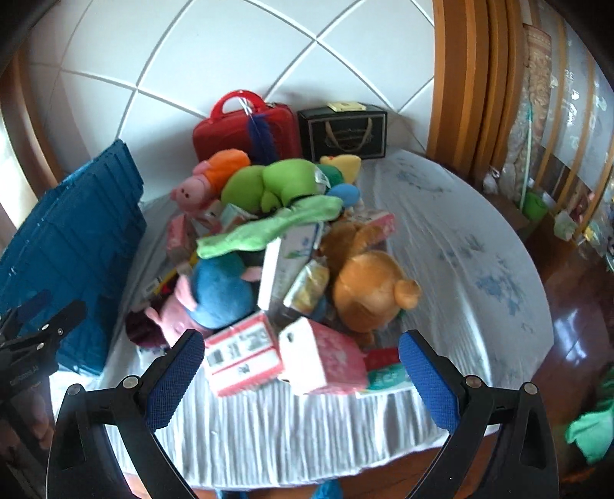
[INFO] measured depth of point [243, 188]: 42.3 centimetres
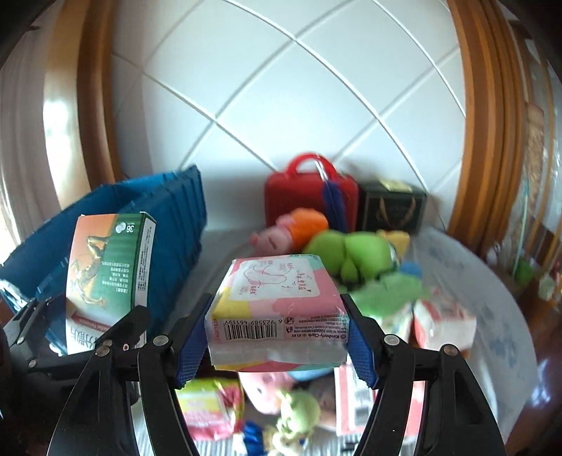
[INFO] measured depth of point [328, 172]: 61.0 centimetres
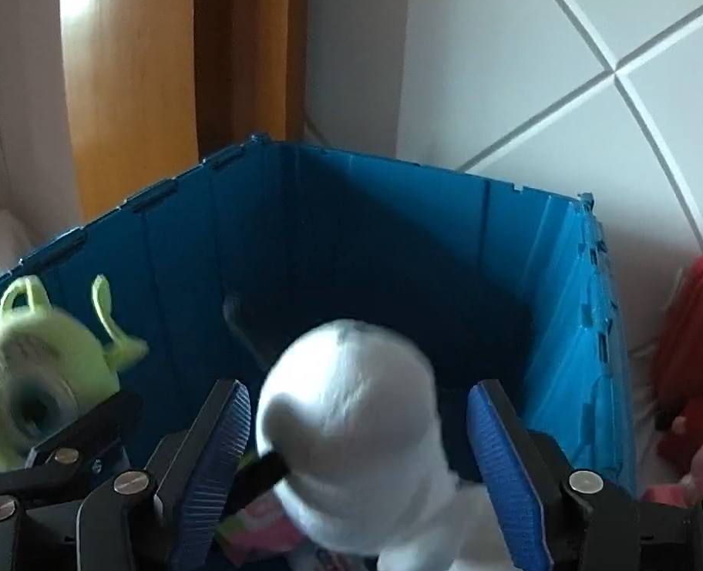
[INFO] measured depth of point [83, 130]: 67.4 centimetres
